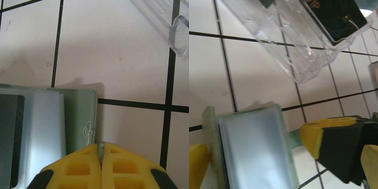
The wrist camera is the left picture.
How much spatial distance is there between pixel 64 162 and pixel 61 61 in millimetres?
97

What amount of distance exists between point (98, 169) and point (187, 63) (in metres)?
0.081

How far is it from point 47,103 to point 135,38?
86mm

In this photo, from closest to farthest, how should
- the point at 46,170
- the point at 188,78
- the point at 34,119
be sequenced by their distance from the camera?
the point at 46,170
the point at 188,78
the point at 34,119

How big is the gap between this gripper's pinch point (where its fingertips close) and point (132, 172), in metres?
0.026

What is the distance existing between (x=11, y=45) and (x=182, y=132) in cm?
19.2

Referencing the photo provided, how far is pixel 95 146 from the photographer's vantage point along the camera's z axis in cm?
8.5

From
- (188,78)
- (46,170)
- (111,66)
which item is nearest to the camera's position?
(46,170)

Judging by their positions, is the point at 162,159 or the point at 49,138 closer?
the point at 162,159

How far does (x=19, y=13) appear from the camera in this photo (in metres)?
0.179

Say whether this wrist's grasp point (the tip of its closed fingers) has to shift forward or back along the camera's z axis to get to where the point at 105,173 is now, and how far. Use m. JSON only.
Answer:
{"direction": "back", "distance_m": 0.032}

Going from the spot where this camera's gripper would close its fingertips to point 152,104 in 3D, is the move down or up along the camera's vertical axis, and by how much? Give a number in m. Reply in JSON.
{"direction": "up", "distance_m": 0.029}

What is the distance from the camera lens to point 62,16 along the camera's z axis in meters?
0.147

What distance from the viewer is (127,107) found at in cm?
11.1

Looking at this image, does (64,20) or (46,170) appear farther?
(64,20)

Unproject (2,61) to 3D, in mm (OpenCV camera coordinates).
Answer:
(-110, -40, 188)

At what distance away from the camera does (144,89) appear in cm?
10.6

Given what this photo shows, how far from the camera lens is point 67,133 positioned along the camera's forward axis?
0.130 meters

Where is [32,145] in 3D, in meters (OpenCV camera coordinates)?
(-0.056, 0.046, 0.139)

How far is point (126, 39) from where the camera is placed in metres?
0.115

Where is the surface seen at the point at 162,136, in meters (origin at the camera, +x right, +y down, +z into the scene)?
(0.043, 0.027, 0.098)

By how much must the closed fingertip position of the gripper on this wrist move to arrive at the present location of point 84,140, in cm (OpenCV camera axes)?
(-1.2, 0.1, 3.0)

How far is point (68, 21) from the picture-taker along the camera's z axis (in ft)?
0.470

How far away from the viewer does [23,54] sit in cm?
17.1

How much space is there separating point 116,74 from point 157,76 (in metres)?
0.029

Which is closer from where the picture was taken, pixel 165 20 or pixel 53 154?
pixel 165 20

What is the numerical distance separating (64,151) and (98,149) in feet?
0.176
